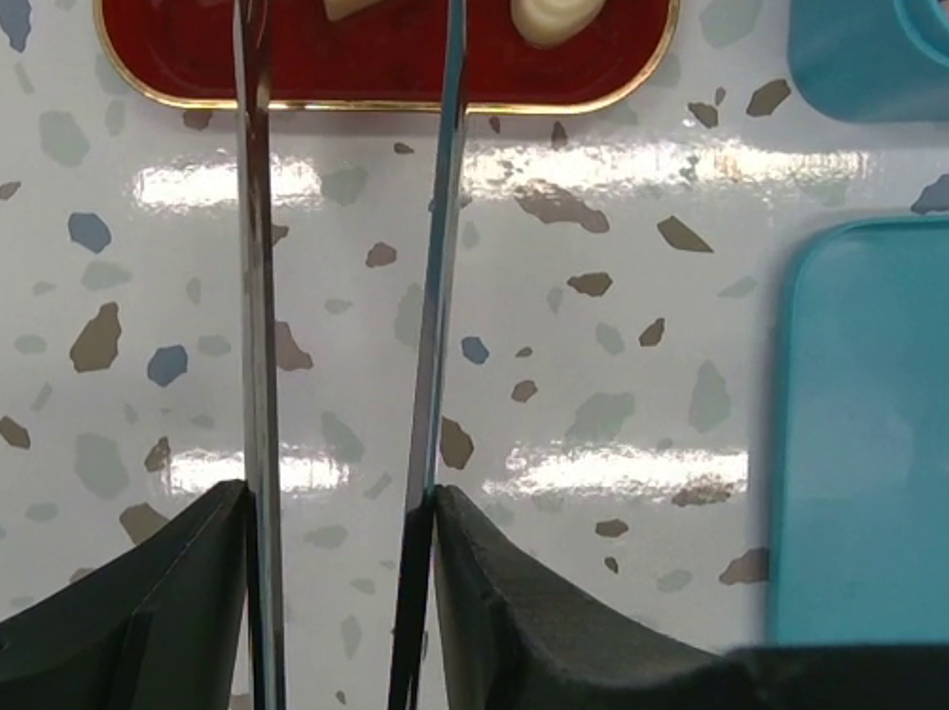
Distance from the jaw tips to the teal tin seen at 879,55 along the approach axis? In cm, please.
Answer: 10.0
